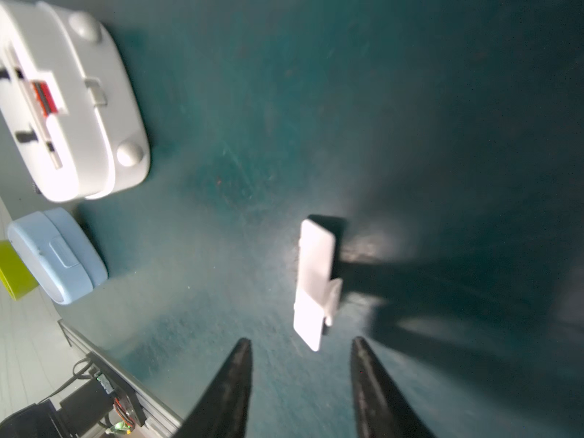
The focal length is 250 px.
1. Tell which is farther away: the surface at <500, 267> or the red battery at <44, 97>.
The red battery at <44, 97>, by depth.
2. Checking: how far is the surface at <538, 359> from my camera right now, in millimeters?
73 millimeters from the camera.
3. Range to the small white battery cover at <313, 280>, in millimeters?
Close to 107 millimeters.
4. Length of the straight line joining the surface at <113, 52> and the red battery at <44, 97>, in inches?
Estimated: 1.5 inches.
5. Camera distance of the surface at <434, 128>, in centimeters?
6.9 centimeters from the camera.
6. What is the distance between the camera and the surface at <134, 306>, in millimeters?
The depth is 256 millimeters.
